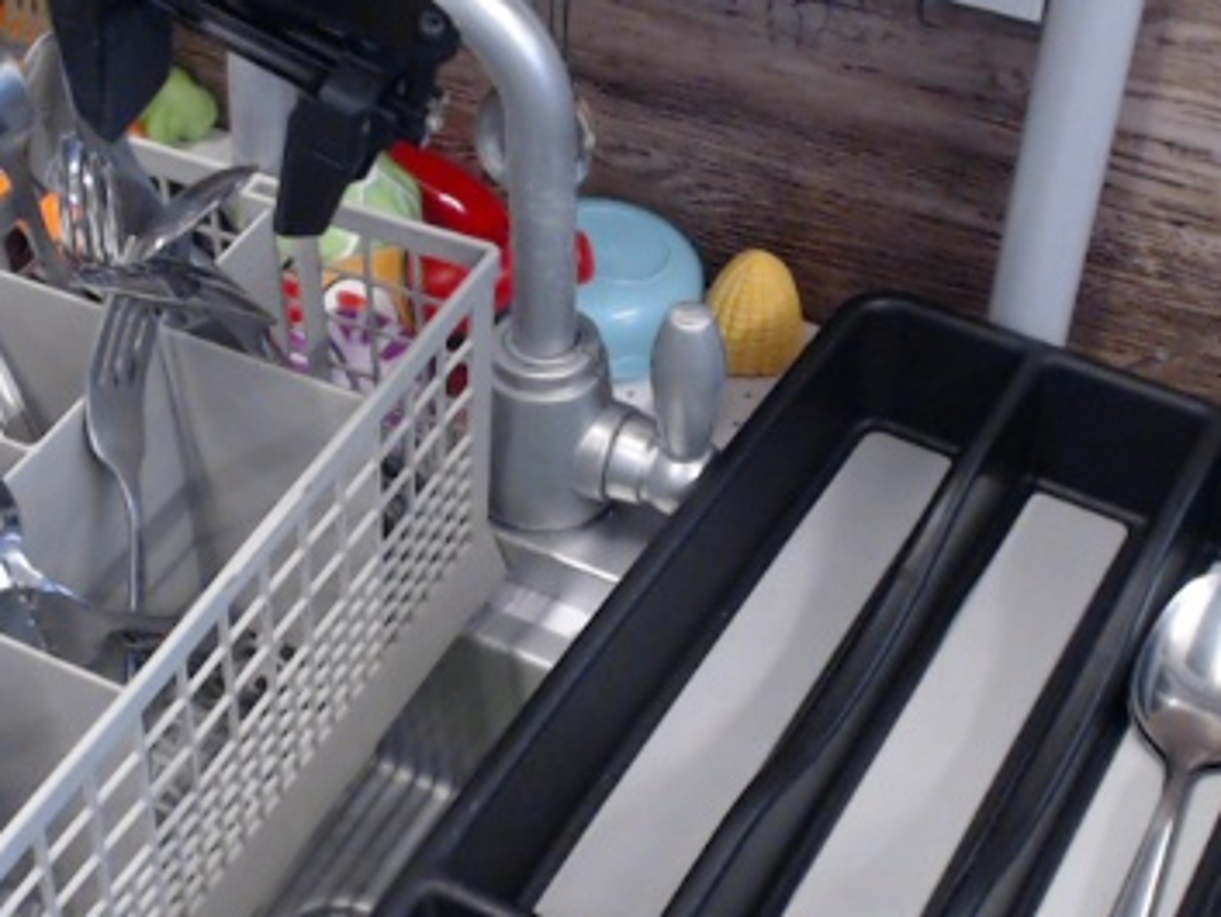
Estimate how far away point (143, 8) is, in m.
0.457
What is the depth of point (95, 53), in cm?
46.0
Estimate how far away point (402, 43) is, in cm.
42.7
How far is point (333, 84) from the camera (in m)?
0.438
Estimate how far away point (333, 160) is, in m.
0.451
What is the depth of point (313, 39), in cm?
44.8
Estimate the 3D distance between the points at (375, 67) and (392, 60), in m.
0.007
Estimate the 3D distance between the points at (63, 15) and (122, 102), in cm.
3.3
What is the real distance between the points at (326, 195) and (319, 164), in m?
0.010
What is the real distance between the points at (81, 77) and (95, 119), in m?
0.013
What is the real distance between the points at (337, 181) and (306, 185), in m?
0.008
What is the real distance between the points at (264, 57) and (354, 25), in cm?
3.2
